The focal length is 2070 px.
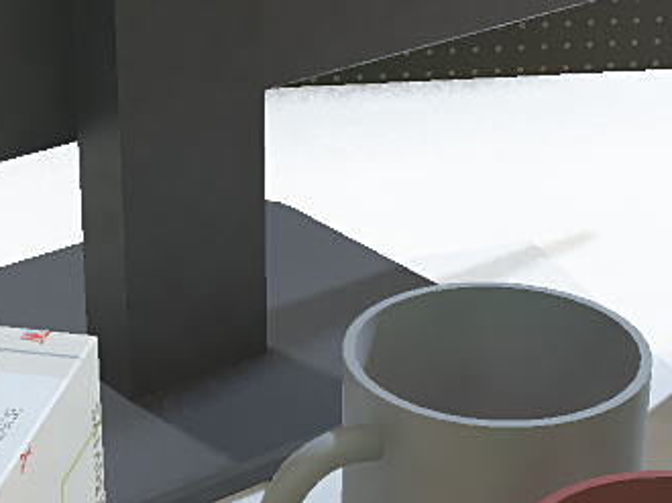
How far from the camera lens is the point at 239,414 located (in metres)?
0.66

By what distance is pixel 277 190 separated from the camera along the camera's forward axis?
2.795 feet

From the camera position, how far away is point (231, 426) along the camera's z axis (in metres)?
0.65

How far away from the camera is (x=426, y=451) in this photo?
0.53 meters

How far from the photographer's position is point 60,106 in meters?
0.64

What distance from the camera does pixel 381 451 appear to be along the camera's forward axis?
21.24 inches
